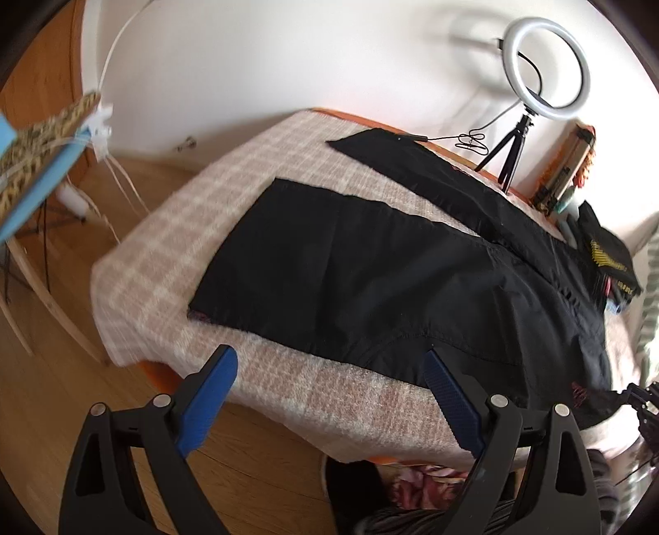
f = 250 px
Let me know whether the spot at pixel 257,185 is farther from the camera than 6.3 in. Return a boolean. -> true
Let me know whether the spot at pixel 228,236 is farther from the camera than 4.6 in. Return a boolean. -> true
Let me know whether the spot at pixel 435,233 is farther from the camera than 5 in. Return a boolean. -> true
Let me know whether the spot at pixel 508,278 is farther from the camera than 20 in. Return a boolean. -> false
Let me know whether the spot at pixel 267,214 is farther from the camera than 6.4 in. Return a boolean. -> true
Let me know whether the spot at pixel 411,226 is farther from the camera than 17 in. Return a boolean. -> false
